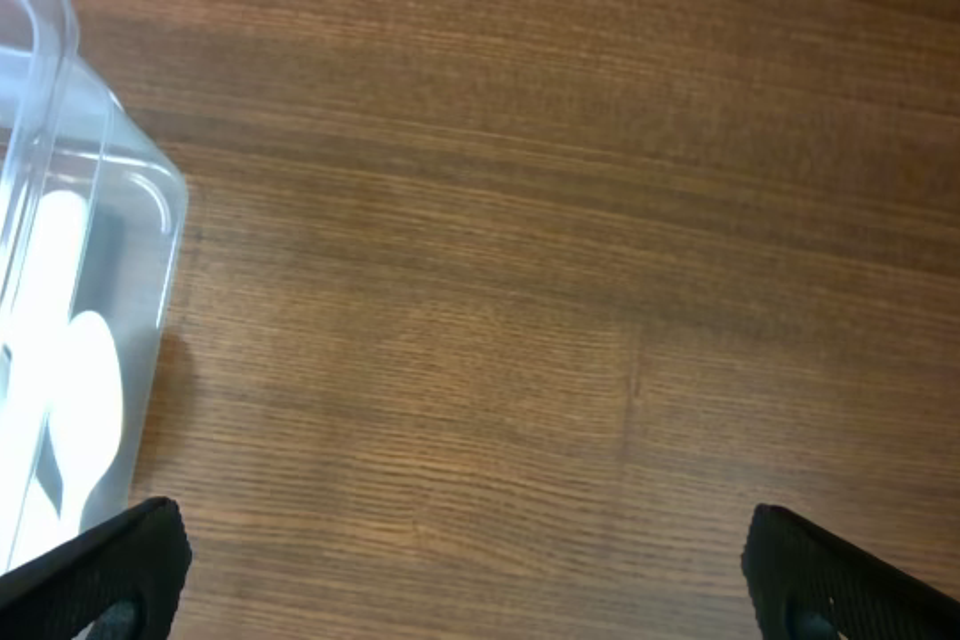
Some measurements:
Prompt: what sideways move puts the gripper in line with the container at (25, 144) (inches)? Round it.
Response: About 4 in left.

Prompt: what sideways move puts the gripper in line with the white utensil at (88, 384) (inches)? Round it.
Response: About 5 in left.

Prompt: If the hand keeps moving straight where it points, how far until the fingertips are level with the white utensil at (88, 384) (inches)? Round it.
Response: 4 in along the approach axis.

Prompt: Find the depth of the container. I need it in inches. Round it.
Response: Close to 5 in.

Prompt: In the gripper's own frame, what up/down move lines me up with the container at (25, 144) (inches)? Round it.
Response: Go 2 in up.

